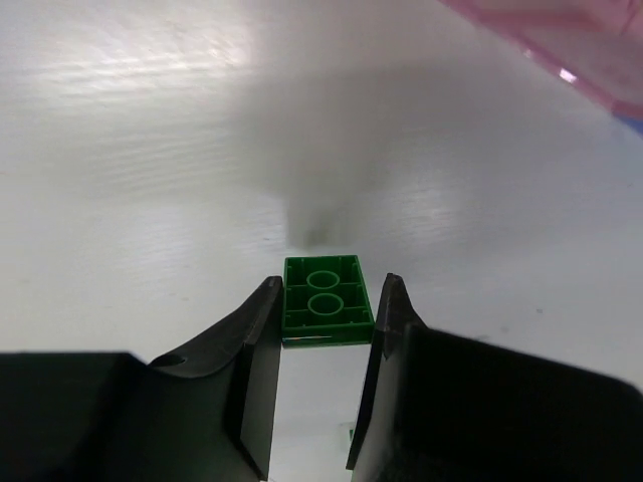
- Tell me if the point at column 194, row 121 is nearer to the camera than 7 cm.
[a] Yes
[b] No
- b
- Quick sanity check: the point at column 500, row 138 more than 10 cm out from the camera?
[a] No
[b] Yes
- b
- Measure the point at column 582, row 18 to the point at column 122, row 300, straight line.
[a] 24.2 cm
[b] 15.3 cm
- a
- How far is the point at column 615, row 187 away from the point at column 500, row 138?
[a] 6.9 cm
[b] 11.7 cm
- a
